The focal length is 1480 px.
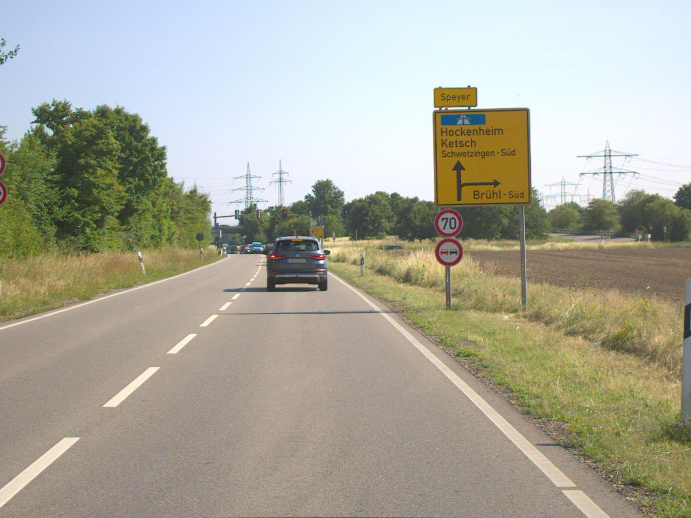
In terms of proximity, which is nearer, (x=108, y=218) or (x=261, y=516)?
(x=261, y=516)

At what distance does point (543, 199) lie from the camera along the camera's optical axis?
1209 inches

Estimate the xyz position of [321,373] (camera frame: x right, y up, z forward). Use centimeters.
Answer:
(-27, -125, 1636)

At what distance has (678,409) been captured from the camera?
12433mm

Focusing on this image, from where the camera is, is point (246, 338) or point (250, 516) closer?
point (250, 516)

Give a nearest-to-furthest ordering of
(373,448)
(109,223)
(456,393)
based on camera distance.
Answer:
(373,448) → (456,393) → (109,223)

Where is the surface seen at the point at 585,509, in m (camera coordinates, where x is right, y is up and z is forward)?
(1.34, -1.39, 8.31)

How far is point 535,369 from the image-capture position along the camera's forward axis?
16.7 meters

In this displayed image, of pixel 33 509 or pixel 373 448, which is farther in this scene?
pixel 373 448

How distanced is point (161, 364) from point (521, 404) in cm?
544

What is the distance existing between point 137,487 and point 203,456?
1.19 m

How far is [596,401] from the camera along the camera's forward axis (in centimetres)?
1355

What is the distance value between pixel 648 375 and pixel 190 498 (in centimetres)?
868

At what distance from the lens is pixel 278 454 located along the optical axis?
10283mm

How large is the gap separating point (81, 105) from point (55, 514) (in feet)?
199

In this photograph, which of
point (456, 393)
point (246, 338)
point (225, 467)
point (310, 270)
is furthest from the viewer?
point (310, 270)

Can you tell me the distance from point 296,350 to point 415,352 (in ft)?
5.19

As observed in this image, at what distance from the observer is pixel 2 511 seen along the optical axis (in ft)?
26.7

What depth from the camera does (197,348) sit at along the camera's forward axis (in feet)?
65.2

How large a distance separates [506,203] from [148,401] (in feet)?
59.8

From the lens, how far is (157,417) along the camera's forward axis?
12354mm

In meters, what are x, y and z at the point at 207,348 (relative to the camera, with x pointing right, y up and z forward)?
(-1.85, -1.19, 19.80)

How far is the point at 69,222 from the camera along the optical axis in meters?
62.3
